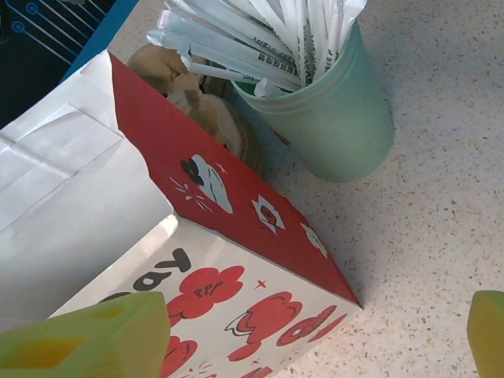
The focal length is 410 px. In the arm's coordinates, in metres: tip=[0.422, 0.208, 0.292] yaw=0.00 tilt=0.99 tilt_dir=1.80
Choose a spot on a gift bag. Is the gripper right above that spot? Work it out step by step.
Gift bag: at (108, 199)
Going straight down, the gripper lands at: (434, 358)
Offset right in the picture ≈ -0.181 m
Offset up in the picture ≈ 0.093 m
Picture right, in the arm's axes = (cos(yaw), sin(yaw)) = (cos(0.00), sin(0.00)) = (1.000, 0.000)
Picture up, in the arm's axes = (-sin(yaw), cos(yaw)) = (0.000, 1.000)
Move = offset right · picture right + offset up · picture up = -0.181 · (1.000, 0.000) + 0.093 · (0.000, 1.000) = (-0.181, 0.093) m
Target = tip + move = (0.422, 0.208) + (-0.181, 0.093) = (0.241, 0.301) m
Distance to move = √((-0.181)² + 0.093²) = 0.203 m
Lined up (within 0.02 m)? 0.203 ≥ 0.02, so no
